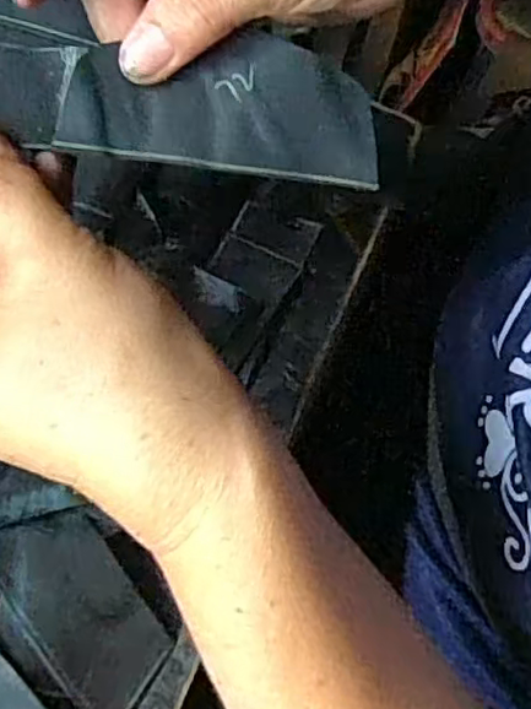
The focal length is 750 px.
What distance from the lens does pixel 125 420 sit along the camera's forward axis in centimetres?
17.1

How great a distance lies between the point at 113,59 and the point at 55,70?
19mm

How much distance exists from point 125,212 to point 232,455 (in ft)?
0.42

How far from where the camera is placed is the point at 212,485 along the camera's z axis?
0.18 meters

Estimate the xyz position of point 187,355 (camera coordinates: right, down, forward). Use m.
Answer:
(-0.019, -0.001, 0.179)

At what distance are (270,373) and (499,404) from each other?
88mm

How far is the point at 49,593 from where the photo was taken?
23.4cm

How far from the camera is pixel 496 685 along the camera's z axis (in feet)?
1.07

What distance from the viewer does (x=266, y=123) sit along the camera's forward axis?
0.694 feet

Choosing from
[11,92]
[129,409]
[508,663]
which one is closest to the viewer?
[129,409]

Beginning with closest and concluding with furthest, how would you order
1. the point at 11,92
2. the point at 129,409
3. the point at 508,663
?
the point at 129,409 < the point at 11,92 < the point at 508,663

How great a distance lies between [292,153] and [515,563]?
6.33 inches

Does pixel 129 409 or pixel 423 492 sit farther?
pixel 423 492

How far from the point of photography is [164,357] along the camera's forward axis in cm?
17.6

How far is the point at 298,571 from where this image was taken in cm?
18.5

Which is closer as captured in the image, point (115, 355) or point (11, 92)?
point (115, 355)

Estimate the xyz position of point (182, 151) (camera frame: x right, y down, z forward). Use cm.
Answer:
(-2.4, -5.9, 21.0)

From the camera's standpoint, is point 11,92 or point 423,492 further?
point 423,492

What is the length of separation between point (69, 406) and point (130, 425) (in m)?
0.01

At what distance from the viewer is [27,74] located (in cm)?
21.1

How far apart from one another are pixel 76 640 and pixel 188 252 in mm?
128

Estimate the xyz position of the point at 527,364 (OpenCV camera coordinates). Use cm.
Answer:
(9.1, 0.2, 27.0)

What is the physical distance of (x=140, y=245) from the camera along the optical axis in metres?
0.28
